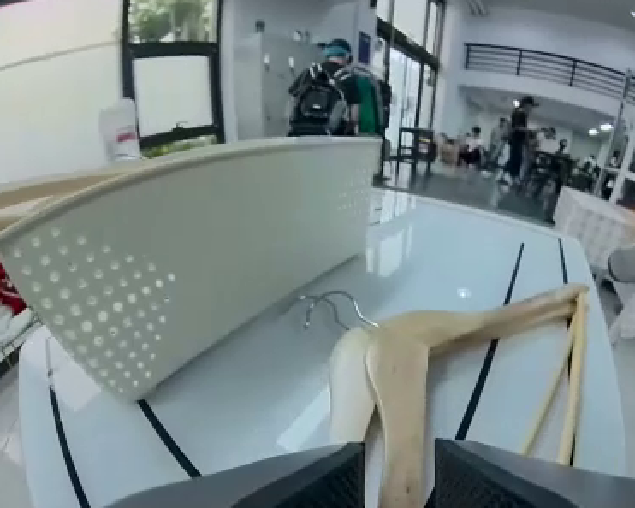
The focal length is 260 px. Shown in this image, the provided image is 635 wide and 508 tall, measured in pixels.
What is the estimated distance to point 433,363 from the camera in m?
0.168

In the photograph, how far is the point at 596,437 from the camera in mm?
78

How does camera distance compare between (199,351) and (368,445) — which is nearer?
(368,445)

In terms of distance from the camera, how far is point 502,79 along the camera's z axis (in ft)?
14.114

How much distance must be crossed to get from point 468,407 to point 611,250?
1521 mm

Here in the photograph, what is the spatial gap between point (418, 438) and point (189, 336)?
0.175 metres

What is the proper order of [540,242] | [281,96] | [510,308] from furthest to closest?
[281,96] → [540,242] → [510,308]

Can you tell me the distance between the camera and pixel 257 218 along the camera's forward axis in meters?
0.213

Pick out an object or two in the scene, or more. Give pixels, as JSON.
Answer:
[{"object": "wooden hanger", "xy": [397, 368]}]

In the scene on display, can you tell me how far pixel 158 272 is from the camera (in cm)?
16.6

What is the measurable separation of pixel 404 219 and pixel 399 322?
345mm

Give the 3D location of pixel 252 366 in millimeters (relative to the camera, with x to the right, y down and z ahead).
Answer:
(-53, 84, 192)

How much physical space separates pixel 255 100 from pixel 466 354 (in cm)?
274.1

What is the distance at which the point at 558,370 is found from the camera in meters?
0.130

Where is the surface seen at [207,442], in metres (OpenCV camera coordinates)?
(-0.077, 0.111, 0.139)

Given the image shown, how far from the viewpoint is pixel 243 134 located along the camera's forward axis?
2.627m

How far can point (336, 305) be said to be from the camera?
252 mm

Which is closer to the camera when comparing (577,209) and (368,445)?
(368,445)
